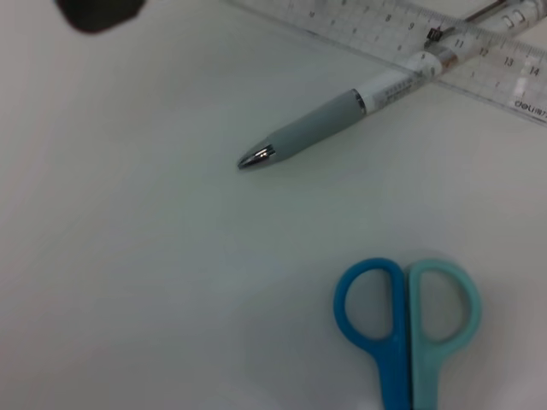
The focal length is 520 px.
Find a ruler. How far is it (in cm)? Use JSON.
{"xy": [385, 30], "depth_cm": 21.8}
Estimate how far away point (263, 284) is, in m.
0.205
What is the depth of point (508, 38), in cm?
21.1
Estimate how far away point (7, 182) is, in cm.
22.3
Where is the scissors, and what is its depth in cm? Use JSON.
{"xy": [408, 366], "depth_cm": 19.3}
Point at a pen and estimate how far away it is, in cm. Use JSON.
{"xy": [367, 98], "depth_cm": 20.6}
